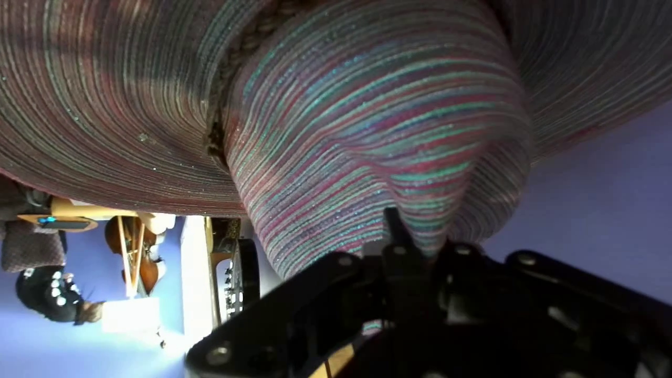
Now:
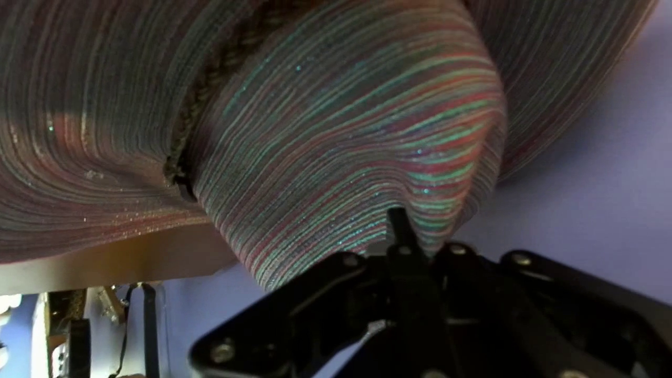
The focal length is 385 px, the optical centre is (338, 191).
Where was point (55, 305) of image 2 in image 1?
[216, 225]
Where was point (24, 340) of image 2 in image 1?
[176, 256]
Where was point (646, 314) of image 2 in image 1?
on the gripper
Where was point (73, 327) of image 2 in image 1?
[240, 245]
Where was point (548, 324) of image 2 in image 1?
on the gripper
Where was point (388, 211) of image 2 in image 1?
moved
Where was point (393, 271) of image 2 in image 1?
on the gripper
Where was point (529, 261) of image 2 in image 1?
on the gripper
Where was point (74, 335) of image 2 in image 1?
[242, 253]
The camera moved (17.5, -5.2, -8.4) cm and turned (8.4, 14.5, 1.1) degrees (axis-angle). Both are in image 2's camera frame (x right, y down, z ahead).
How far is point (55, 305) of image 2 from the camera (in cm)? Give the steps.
Same point in image 1: (216, 225)
Lens distortion: small
Corrected for the turn = (216, 225) rotated by (-8.4, -14.5, -1.1) degrees = (93, 295)
Parallax in x = 93 - 55 = 38 px
Pixels from centre = 93 - 338 = -245 px
Depth = (focal length × move right - pixels from centre × move ahead) / parallax = (385 × 17.5 - (-245) × (-8.4)) / 38 = (6737.5 - 2058) / 38 = 4679.5 / 38 = 123.1 cm
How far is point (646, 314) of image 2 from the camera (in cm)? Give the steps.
Same point in image 1: it moves with the camera, so can't triangulate
Depth ≈ 9.5 cm
